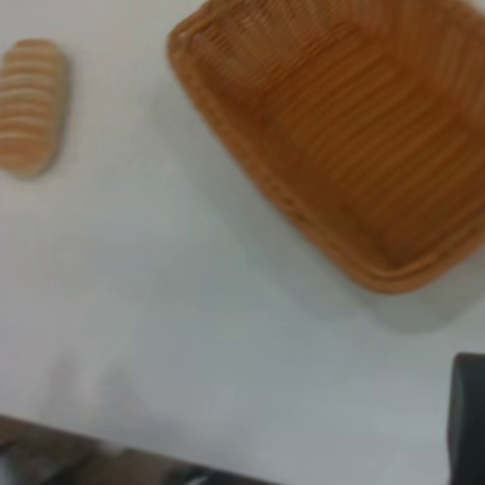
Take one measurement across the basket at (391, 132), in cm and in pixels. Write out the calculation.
Physical size ≈ 19.7 cm
Edges: (263, 191), (484, 15)
Size in the image = sqrt((484 - 263)^2 + (191 - 15)^2) = 283 px
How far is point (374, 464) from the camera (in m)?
0.420
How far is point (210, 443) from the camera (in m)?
0.451
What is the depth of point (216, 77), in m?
0.520
